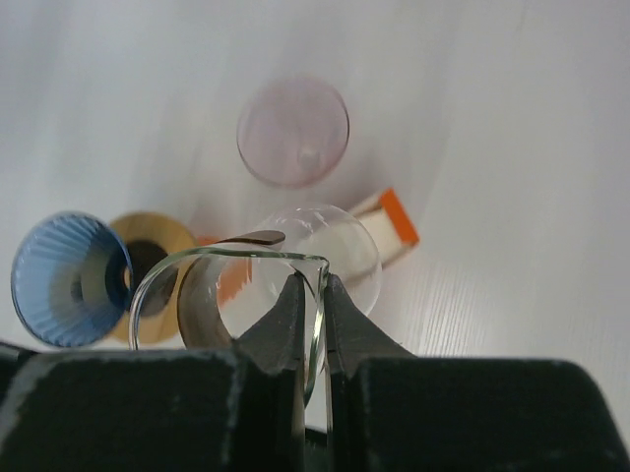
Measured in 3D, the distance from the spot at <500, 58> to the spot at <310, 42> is 0.233 m.
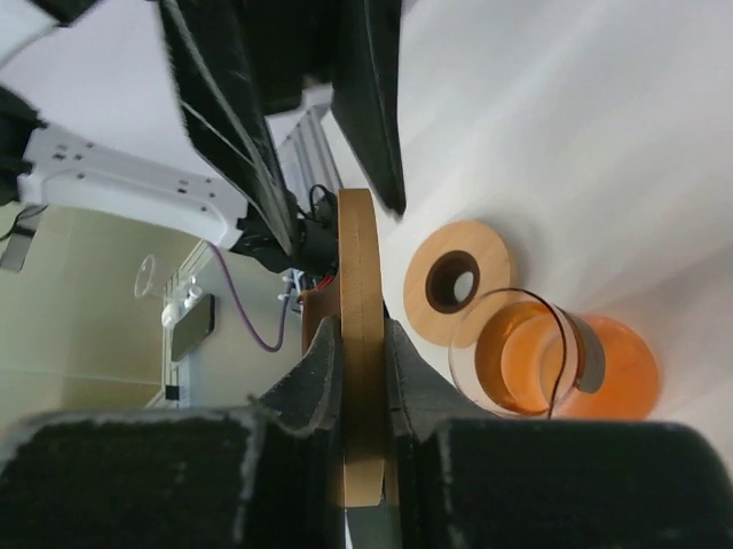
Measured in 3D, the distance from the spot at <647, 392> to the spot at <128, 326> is 1.826 m.
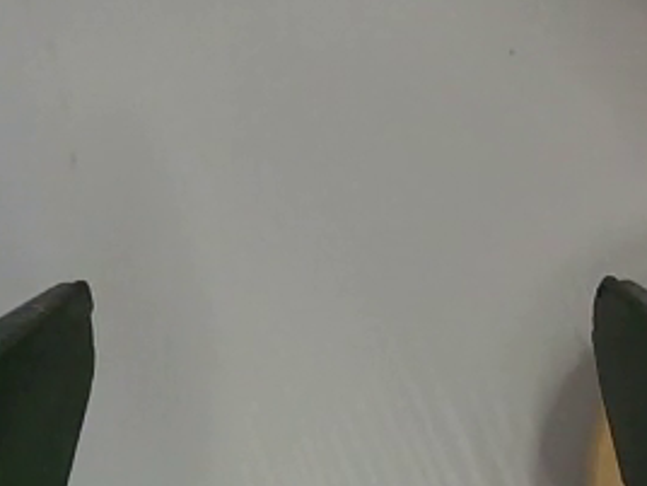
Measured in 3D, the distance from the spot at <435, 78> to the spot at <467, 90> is 0.011 m.
